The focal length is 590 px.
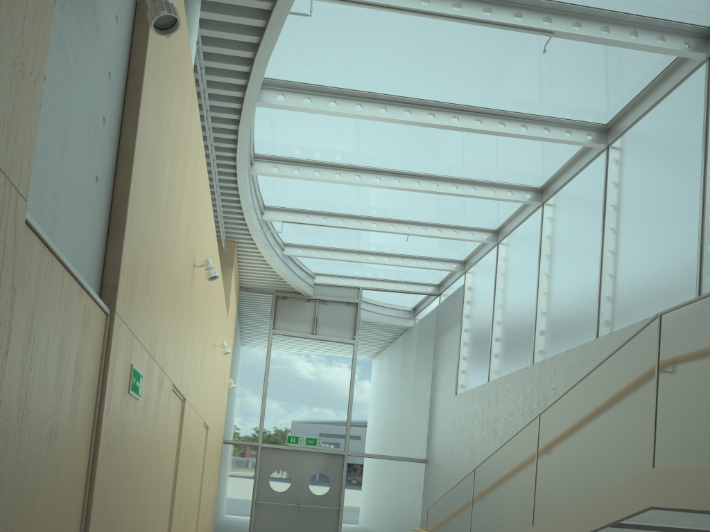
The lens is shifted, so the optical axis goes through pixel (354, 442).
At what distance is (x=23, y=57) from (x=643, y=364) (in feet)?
12.2

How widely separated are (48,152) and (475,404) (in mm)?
9832

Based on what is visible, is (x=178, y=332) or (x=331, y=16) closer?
(x=178, y=332)

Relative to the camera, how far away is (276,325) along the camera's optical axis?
13.6 metres

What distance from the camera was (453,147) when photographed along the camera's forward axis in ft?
26.5

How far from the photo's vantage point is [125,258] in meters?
2.68

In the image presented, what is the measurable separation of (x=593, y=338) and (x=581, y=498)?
11.9 feet

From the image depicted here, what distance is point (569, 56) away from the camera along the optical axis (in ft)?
20.4

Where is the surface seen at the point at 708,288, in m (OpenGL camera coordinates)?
(3.34, 1.46, -5.57)

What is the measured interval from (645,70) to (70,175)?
6759mm

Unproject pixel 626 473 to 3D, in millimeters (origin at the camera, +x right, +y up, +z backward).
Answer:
(1839, -212, -3990)

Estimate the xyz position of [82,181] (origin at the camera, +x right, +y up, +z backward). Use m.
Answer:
(-1.03, 0.99, -2.22)

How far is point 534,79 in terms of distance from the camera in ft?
21.6

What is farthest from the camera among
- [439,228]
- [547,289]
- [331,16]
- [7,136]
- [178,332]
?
[439,228]

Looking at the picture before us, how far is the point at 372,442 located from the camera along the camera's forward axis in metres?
13.7

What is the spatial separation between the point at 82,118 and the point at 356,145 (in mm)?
6667

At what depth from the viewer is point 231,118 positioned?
21.8ft

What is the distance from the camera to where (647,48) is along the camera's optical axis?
5.77 metres

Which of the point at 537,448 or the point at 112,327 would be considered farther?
the point at 537,448

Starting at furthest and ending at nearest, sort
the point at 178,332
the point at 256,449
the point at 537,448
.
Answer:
the point at 256,449 > the point at 537,448 > the point at 178,332

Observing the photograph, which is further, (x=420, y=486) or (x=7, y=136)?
(x=420, y=486)

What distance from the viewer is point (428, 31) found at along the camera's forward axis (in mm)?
5898

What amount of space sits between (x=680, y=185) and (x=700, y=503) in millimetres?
4360
